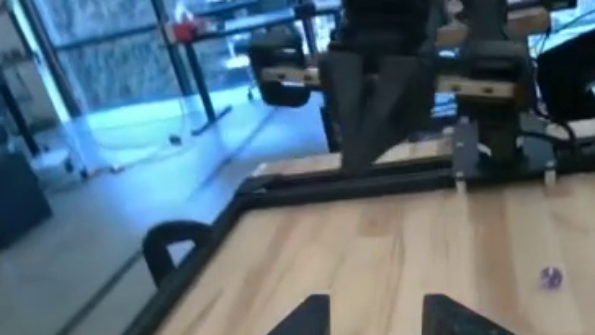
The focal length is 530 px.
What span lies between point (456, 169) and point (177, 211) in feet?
9.050

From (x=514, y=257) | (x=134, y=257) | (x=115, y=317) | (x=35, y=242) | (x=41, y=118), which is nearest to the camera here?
(x=514, y=257)

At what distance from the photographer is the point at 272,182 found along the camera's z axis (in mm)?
818

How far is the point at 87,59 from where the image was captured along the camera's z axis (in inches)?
209.50

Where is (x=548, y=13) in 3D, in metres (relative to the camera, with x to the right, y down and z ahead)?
(0.817, -0.499, 1.720)

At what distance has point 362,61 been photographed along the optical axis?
1.128 ft

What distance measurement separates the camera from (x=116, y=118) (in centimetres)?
545.1

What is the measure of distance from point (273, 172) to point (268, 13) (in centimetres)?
412.9

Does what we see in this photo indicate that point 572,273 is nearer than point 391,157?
Yes

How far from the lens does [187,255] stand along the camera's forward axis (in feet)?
2.173

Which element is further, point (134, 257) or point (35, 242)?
point (35, 242)

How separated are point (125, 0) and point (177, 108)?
1040 millimetres

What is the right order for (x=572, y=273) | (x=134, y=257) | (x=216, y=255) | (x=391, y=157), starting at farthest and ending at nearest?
(x=134, y=257) → (x=391, y=157) → (x=216, y=255) → (x=572, y=273)

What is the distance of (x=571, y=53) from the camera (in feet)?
6.723

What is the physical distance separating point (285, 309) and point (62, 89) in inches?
216.32

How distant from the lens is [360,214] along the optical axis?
2.207 ft

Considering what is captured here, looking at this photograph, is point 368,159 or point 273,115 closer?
point 368,159

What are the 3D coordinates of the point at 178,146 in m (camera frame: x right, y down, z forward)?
(-1.003, -0.171, 4.633)

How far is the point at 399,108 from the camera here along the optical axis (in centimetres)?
32.9

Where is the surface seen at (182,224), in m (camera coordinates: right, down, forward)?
(-0.146, 0.074, 0.683)

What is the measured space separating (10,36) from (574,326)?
17.885ft

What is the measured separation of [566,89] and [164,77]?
12.900 ft

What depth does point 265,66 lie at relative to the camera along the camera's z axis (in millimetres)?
379
